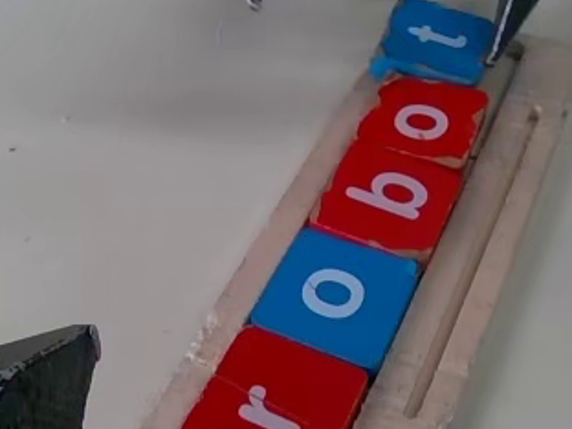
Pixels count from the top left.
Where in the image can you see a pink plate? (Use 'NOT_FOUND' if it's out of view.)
NOT_FOUND
